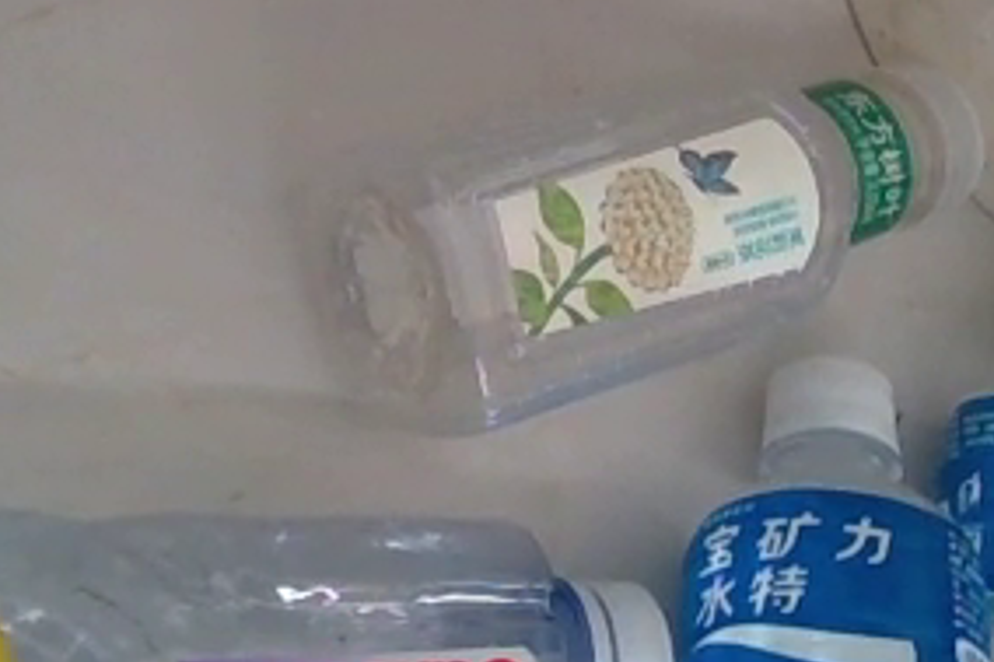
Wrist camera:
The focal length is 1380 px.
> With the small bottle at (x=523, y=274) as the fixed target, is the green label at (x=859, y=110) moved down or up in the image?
down
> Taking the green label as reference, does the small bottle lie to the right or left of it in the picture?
left
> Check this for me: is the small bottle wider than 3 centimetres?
yep
